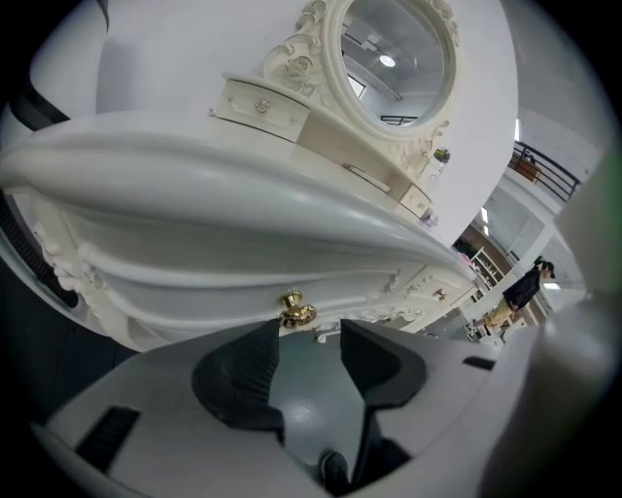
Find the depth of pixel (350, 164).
40.5 centimetres
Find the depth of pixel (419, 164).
43.9 centimetres
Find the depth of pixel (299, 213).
4.0 centimetres
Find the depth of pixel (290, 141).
26.7 centimetres
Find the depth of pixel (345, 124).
25.8 centimetres
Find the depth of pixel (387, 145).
40.4 centimetres
